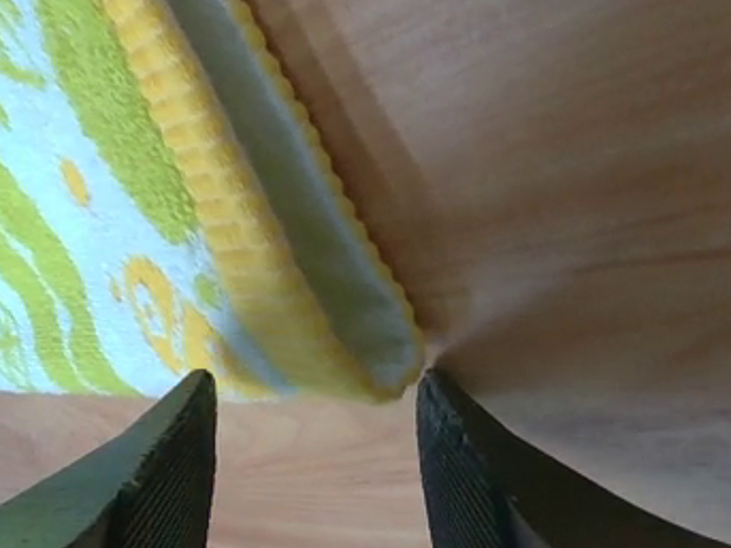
**Camera-to-towel at pixel (20, 160) range?
[A] 18 centimetres [B] 37 centimetres [C] 9 centimetres [D] 4 centimetres**
A

**How big is the sideways gap from the hand to the towel at pixel (20, 160), and which way?
[A] 6 centimetres to the left [B] 6 centimetres to the right**
A

